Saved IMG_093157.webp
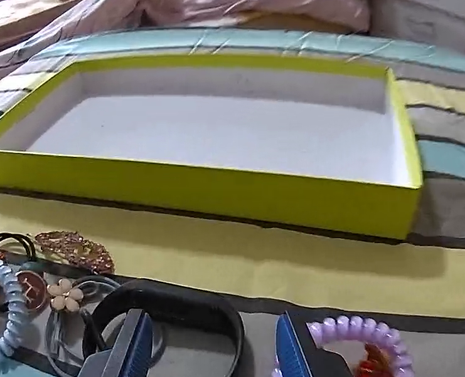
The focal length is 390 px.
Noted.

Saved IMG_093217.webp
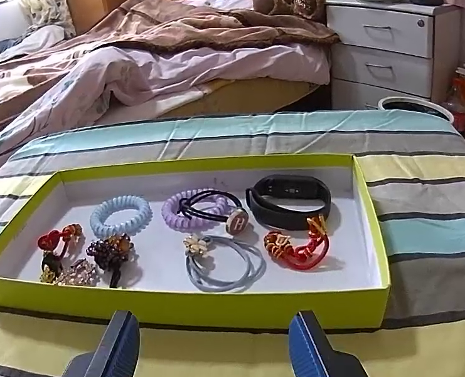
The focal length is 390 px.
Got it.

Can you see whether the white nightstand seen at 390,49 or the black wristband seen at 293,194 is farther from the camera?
Looks like the white nightstand.
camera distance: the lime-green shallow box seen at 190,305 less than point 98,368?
No
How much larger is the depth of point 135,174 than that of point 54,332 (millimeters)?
Roughly 122 mm.
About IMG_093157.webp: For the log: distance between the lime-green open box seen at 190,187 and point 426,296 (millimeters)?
I get 126 mm.
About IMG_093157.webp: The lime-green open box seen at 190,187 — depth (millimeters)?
I'd estimate 192 mm.
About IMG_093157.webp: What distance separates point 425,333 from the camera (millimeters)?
It's roughly 142 mm from the lens.
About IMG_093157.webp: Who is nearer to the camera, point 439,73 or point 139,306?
Point 139,306 is in front.
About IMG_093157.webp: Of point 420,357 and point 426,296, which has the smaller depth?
That's point 420,357.
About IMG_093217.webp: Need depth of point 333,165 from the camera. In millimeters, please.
It's about 312 mm away.
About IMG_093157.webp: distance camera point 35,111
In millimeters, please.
The camera is 287 mm from point 35,111.
